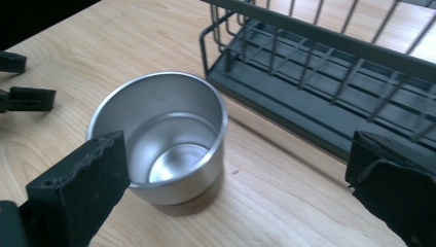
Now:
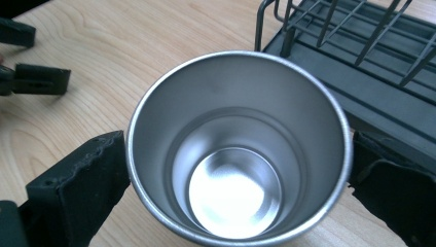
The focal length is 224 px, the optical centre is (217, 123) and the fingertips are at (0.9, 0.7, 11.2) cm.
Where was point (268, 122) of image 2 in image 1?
[203, 122]
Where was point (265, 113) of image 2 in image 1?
[200, 115]
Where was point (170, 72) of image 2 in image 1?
[120, 88]
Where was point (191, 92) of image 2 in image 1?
[139, 101]
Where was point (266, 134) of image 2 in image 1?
[204, 131]
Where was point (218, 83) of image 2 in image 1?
[159, 95]
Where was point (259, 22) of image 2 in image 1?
[202, 46]
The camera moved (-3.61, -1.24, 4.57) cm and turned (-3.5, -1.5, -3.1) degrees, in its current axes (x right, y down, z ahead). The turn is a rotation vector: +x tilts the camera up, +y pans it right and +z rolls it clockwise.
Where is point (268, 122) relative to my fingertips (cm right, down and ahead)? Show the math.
Match in image 1: (203, 122)
Lens distortion: small
Corrected for the turn = (203, 122) rotated by (3.5, 1.5, 3.1) degrees = (209, 108)
Parallax in x = 209 − 268 = -59 px
Pixels from centre = 209 − 217 = -8 px
Depth = (focal length × move right − pixels from centre × move ahead) / parallax = (224 × (-3.61) − (-8) × 4.57) / (-59) = (-808.64 − (-36.56)) / (-59) = -772.08 / (-59) = 13.1 cm
Right of the camera = (x − centre x) × depth / focal length = (268 − 217) × 13.1 / 224 = 3.0 cm
Down from the camera = (y − centre y) × depth / focal length = (122 − 123) × 13.1 / 224 = -0.1 cm
Offset = (right, down, depth) − fingertips = (3.0, -0.1, 13.1) − (0.9, 0.7, 11.2) = (2.1, -0.8, 1.9) cm
If I closed now, would that point be between the fingertips? no
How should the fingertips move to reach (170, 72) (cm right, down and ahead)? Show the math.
Match in image 1: (120, 88)
Lens distortion: small
Corrected for the turn = (120, 88) rotated by (3.5, 1.5, 3.1) degrees = (128, 69)
Parallax in x = 128 − 170 = -42 px
Pixels from centre = 128 − 217 = -89 px
Depth = (focal length × move right − pixels from centre × move ahead) / parallax = (224 × (-3.61) − (-89) × 4.57) / (-42) = (-808.64 − (-406.73)) / (-42) = -401.91 / (-42) = 9.6 cm
Right of the camera = (x − centre x) × depth / focal length = (170 − 217) × 9.6 / 224 = -2.0 cm
Down from the camera = (y − centre y) × depth / focal length = (72 − 123) × 9.6 / 224 = -2.2 cm
Offset = (right, down, depth) − fingertips = (-2.0, -2.2, 9.6) − (0.9, 0.7, 11.2) = (-2.9, -2.9, -1.6) cm
If I closed now, would that point be between the fingertips? no
